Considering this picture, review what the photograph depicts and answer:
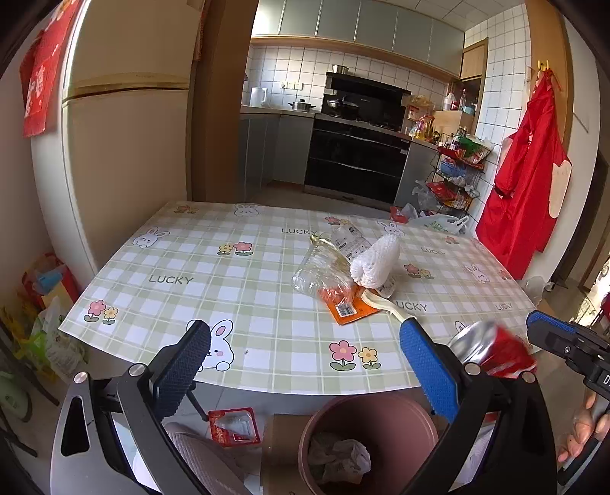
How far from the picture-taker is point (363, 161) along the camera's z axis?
6.718 ft

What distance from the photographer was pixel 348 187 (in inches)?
87.40

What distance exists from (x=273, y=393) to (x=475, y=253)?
0.818 m

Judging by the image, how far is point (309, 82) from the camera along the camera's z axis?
84.10 inches

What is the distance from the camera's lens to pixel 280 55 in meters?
1.978

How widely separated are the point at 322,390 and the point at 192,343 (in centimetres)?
24.4

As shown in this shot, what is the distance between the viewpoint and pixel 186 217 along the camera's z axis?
606 mm

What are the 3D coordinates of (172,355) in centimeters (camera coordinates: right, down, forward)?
(-5.2, 4.1, 7.7)

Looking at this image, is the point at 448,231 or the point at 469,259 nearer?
the point at 469,259

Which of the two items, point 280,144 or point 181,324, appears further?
point 280,144

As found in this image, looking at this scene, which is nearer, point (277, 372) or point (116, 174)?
point (277, 372)

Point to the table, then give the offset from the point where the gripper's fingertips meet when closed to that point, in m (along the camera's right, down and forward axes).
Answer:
(183, 267), offset (-0.245, -0.006, 0.306)

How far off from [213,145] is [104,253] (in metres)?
0.594

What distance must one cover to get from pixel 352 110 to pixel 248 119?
120.5cm

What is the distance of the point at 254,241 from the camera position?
550 mm

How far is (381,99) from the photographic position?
2028mm

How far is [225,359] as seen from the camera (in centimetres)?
29.3

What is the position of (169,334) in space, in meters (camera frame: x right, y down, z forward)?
(-0.206, 0.125, 0.304)
